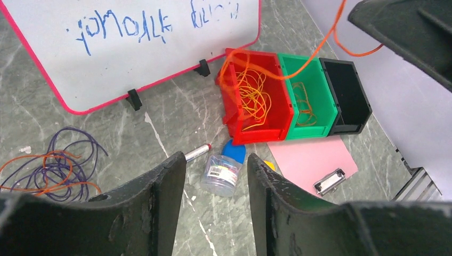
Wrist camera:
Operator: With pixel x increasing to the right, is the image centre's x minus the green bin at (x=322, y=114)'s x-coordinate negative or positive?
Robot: Negative.
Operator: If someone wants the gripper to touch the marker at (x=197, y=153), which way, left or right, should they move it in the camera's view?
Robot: Left.
